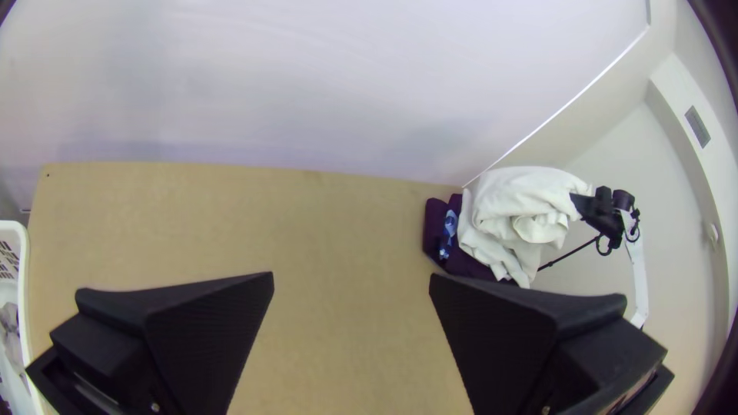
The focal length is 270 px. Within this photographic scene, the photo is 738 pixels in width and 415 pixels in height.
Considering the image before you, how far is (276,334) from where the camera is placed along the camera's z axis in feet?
1.18

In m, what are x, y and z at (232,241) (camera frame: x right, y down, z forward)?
(-0.191, 0.047, 0.399)

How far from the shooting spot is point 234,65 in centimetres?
39.1

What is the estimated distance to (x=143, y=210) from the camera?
332 mm

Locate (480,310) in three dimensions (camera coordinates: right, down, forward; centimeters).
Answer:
(4.0, 3.0, 7.0)

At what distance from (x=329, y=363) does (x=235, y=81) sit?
52.4cm

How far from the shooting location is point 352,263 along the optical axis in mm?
501

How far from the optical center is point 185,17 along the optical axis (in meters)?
0.27

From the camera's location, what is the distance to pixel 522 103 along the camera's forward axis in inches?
28.56

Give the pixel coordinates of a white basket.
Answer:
(20, 300)

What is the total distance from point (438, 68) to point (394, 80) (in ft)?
0.37

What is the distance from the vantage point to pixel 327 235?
1.657ft

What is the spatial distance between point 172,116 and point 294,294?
42.6 cm

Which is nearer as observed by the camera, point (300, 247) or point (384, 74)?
point (300, 247)

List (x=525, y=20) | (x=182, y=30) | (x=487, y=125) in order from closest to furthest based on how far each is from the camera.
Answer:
(x=182, y=30) < (x=525, y=20) < (x=487, y=125)

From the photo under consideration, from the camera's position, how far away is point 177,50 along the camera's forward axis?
31.2cm

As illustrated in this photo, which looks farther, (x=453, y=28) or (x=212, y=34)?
(x=453, y=28)

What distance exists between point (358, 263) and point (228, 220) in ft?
0.84
